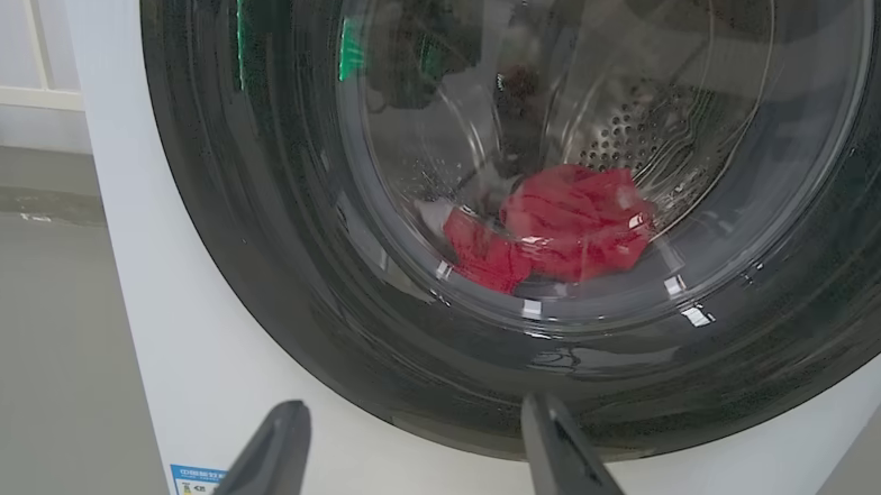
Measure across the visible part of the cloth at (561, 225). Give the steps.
Actual span ≈ 14.8 cm
Edge pixels: (455, 251), (649, 204)
Span in the image = √((649 - 455)² + (251 - 204)²) = 200 px
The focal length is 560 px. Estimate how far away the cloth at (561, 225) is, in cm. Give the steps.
Depth = focal length · actual span / span in the image = 560 · 14.8 / 200 = 41.4 cm
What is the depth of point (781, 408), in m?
0.362
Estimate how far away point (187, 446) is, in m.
0.453
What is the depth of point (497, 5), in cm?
32.9
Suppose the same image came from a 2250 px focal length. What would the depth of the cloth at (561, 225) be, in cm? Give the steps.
Depth = focal length · actual span / span in the image = 2250 · 14.8 / 200 = 166.5 cm
